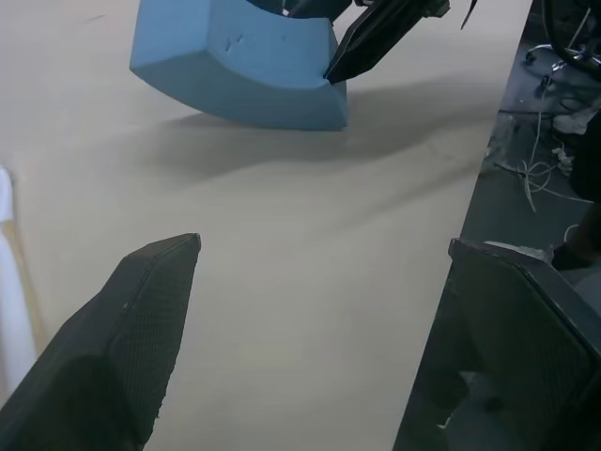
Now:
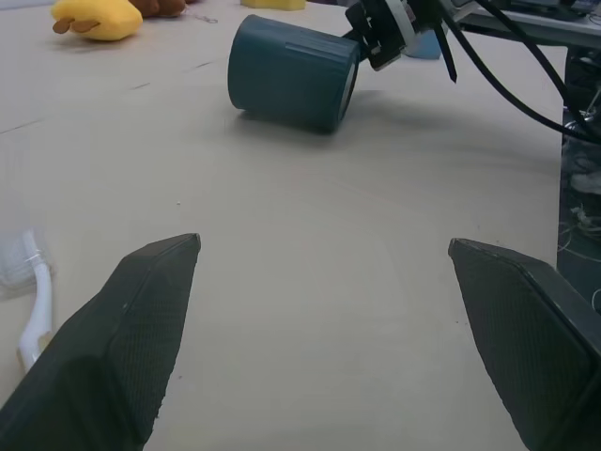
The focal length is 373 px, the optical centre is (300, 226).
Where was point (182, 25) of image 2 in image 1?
out of view
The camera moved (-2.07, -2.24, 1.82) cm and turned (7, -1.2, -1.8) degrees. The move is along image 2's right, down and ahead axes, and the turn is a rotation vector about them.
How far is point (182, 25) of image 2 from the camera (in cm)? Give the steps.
Same point in image 1: out of view, so can't triangulate
Depth ~ 53.8 cm
